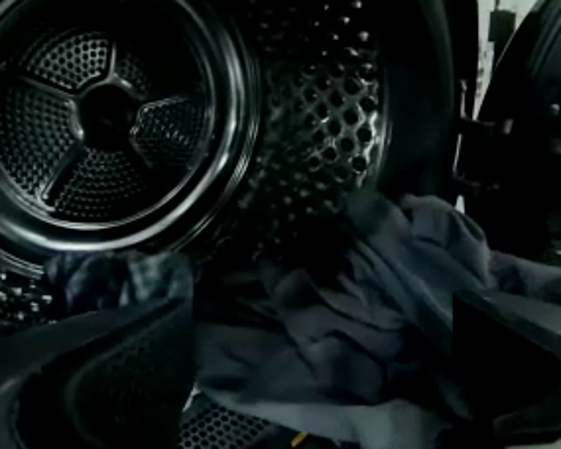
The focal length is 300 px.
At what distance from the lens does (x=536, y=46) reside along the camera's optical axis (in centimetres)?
17.2

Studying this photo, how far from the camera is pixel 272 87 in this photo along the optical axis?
1.717ft

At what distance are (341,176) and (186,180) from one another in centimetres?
31.6

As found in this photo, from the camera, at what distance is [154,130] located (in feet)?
1.672

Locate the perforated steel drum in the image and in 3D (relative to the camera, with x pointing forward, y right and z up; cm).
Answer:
[93,105], at (42.5, -31.0, 17.7)

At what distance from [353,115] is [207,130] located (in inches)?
11.99

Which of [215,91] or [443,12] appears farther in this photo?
[215,91]

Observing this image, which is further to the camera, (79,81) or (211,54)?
(211,54)

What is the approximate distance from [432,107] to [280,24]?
0.317 meters

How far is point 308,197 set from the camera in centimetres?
52.5

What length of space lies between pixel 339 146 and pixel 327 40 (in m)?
0.167

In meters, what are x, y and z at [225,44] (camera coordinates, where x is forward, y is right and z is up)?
(0.487, -0.112, 0.328)

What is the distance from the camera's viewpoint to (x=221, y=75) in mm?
529

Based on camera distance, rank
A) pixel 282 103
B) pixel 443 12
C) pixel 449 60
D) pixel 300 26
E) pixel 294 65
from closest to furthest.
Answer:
1. pixel 443 12
2. pixel 449 60
3. pixel 300 26
4. pixel 294 65
5. pixel 282 103

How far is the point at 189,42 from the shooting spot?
18.58 inches

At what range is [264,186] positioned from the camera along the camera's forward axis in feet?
1.992

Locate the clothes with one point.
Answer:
(351, 302)

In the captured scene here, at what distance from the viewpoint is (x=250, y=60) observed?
51.2 cm

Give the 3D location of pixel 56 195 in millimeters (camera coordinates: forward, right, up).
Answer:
(451, -375, 30)
